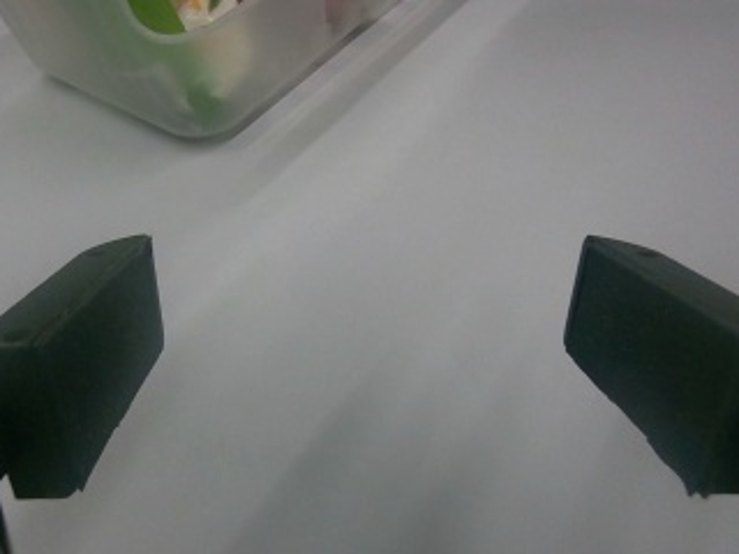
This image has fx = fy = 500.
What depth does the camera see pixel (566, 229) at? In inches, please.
7.2 in.
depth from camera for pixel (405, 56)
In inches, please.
9.9 in.
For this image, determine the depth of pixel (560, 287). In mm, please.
167 mm.
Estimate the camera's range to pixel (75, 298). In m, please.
0.072 m.
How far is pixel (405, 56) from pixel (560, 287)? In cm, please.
14.8 cm.
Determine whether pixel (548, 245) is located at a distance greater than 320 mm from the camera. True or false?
False.
